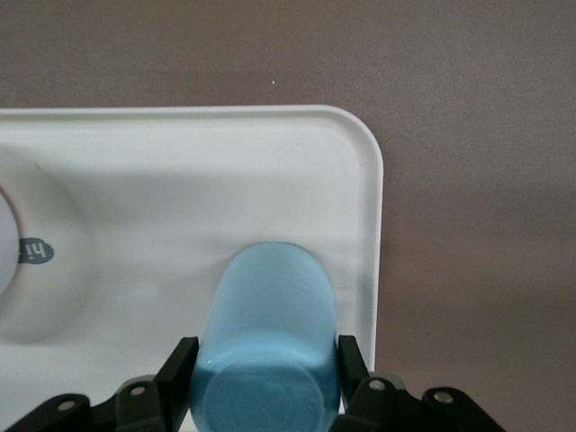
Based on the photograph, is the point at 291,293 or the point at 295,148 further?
the point at 295,148

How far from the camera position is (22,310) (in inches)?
8.14

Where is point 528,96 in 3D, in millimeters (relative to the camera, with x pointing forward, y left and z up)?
(186, -128, 66)

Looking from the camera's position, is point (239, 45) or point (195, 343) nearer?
point (195, 343)

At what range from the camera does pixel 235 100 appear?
0.18 metres

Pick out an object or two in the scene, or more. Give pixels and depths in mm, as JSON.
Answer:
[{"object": "light blue cup", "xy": [270, 333], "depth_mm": 122}, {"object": "cream tray", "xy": [180, 161], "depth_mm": 190}]

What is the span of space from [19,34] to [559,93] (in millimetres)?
284

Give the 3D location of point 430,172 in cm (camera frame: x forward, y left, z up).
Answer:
(19.4, -7.8, 2.7)

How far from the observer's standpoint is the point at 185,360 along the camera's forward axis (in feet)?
0.46

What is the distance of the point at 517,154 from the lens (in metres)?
0.19

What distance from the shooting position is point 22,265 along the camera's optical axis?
0.659 ft

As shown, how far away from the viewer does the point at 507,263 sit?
20.5 centimetres

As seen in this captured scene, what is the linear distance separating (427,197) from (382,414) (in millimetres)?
132

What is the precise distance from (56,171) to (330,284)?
0.17m

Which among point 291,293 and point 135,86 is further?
point 135,86

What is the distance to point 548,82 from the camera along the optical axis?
184 millimetres

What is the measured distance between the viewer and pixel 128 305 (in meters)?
0.21

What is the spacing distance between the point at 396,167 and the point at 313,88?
0.06m
